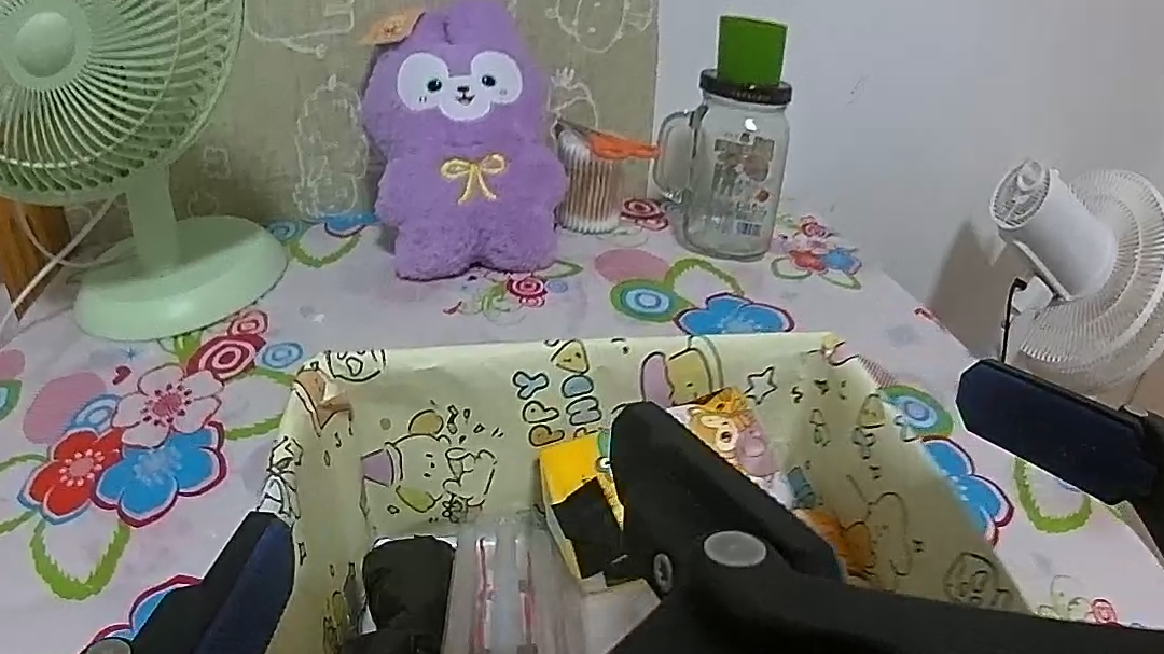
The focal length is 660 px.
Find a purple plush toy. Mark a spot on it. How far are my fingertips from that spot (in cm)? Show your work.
Where the fingertips would meet: pixel (498, 519), depth: about 13.1 cm
Purple plush toy: pixel (453, 107), depth: about 44.0 cm
Ahead = object depth - fingertip depth = 44.0 - 13.1 = 30.9 cm
Right of the fingertips: about -3.2 cm
Down from the fingertips: about -20.2 cm
Straight-line distance = sqrt(ahead^2 + right^2 + down^2) = sqrt(30.9^2 + (-3.2)^2 + (-20.2)^2) = 37.1 cm
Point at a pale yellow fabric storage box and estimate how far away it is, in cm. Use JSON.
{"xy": [417, 437], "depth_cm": 22.3}
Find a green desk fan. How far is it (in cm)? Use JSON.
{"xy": [70, 28], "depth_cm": 25.6}
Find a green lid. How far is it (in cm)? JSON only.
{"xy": [752, 49], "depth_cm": 41.6}
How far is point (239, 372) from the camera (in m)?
0.374
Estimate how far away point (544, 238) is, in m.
0.468
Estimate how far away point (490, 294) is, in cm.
44.9
